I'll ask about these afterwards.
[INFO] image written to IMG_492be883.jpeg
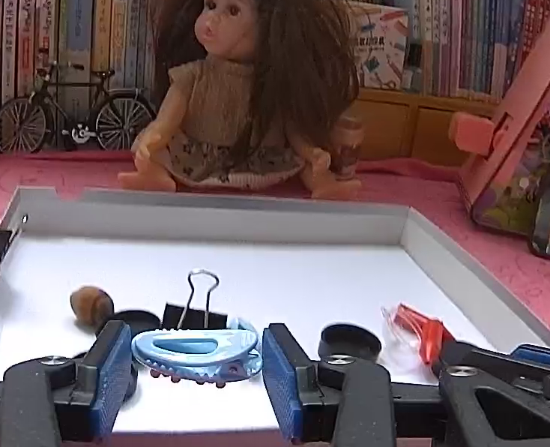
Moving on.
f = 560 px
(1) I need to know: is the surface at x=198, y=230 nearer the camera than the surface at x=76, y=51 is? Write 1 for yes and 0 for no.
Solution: 1
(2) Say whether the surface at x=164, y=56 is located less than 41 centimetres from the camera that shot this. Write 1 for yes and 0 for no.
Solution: 0
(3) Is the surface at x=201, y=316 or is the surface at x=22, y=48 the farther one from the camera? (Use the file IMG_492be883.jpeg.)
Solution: the surface at x=22, y=48
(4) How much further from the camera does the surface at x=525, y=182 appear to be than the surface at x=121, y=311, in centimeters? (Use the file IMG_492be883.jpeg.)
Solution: about 21.5 centimetres
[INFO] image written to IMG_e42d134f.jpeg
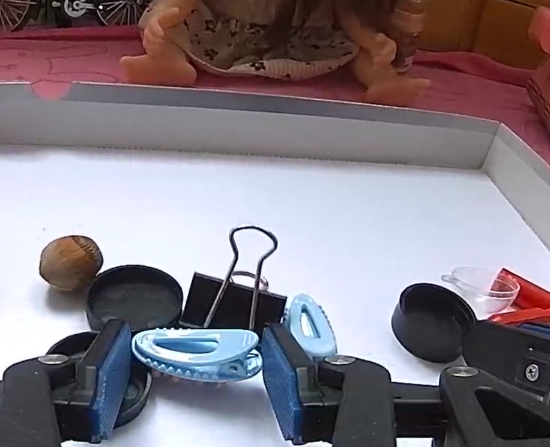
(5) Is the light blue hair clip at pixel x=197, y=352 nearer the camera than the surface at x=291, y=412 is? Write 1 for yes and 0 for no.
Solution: 0
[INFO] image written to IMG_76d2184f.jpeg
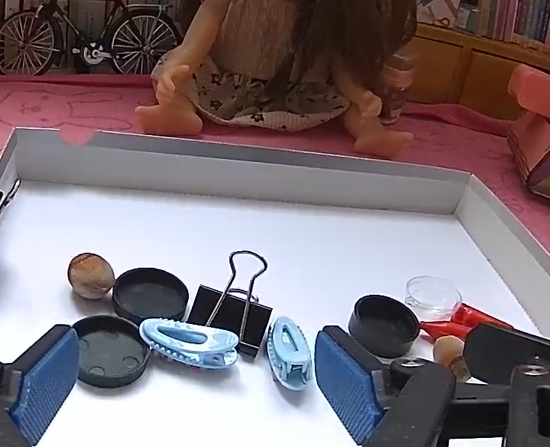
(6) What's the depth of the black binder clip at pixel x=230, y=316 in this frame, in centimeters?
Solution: about 23.1 centimetres
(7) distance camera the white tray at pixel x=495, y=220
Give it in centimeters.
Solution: about 34.4 centimetres
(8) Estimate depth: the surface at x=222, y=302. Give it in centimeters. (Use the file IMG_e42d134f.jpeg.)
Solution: about 17.9 centimetres
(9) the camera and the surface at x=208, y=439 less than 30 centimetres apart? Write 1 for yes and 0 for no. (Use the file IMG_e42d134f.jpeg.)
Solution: 1
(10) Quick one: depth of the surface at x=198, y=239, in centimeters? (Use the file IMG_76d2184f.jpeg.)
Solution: about 29.3 centimetres
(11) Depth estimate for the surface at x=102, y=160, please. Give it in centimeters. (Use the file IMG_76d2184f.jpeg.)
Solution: about 30.9 centimetres
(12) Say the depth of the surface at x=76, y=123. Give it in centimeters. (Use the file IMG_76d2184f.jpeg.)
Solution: about 39.3 centimetres
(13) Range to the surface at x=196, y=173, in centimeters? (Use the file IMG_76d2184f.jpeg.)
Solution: about 32.5 centimetres
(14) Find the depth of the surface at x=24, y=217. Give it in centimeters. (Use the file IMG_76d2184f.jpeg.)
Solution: about 27.1 centimetres
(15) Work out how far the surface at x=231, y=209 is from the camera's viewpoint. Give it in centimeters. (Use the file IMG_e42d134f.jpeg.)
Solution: about 25.1 centimetres
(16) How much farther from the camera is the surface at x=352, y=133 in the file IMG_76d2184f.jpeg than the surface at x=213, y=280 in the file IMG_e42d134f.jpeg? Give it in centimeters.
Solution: 26.9 centimetres
